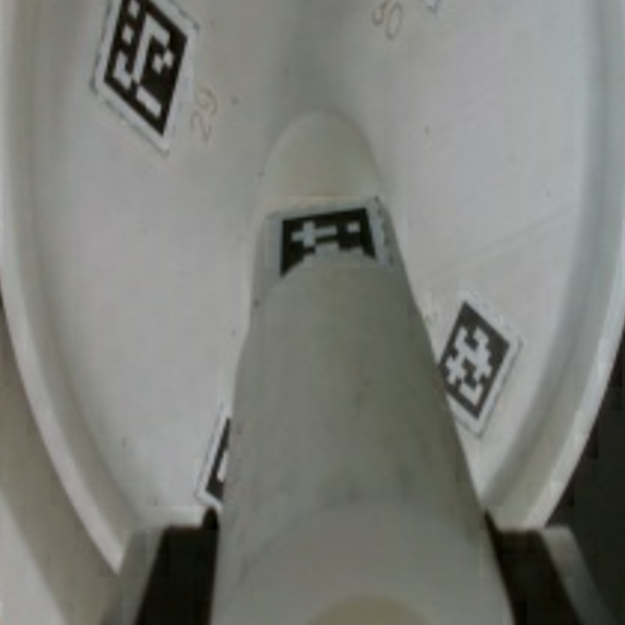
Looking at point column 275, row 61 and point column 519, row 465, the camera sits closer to point column 275, row 61.
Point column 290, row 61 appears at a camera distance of 15.1 centimetres.
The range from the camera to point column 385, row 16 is 14.9 centimetres.
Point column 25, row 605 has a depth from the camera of 15.9 centimetres.
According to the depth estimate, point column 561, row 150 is 15.8 centimetres from the camera.
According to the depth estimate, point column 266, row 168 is 15.7 centimetres from the camera.
